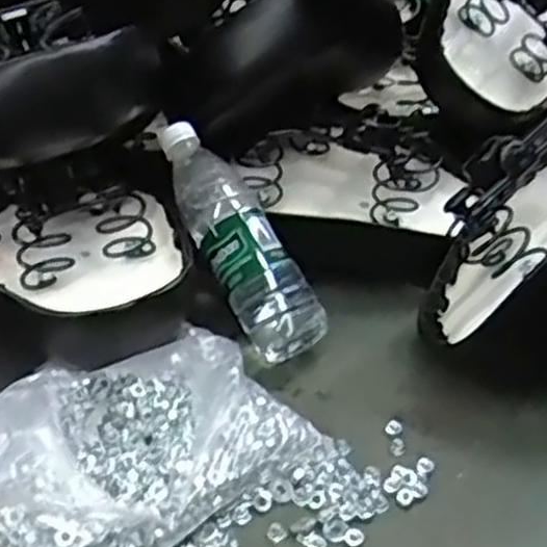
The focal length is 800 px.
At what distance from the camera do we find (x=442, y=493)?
0.547 metres

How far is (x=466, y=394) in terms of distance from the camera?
621mm

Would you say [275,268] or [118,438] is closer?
[118,438]

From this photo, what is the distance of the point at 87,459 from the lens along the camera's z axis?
0.553 m

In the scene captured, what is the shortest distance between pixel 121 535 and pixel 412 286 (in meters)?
0.384

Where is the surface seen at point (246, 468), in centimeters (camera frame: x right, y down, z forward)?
(-1.8, 13.2, 54.1)

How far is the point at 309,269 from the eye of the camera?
2.716 ft

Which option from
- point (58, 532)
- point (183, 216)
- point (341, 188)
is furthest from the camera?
point (341, 188)

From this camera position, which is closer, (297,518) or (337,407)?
(297,518)

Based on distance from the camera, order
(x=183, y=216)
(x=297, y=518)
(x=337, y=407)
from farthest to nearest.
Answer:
1. (x=183, y=216)
2. (x=337, y=407)
3. (x=297, y=518)

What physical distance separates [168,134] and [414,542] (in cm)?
40.8

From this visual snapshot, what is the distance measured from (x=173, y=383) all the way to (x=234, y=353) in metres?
0.054

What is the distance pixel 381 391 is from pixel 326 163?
0.302 meters

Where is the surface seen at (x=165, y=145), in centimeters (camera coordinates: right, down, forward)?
(-9.7, -11.6, 72.4)

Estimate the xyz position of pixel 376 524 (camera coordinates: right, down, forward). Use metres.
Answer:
(0.068, 0.166, 0.527)

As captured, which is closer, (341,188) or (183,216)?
(183,216)

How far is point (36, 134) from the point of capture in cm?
58.1

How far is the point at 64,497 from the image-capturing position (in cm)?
47.4

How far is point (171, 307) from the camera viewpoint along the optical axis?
0.606 m

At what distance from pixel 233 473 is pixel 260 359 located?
0.140 m

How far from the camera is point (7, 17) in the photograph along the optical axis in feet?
2.185

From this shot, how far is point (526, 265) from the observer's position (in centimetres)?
59.1

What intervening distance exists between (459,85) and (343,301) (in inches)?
9.35
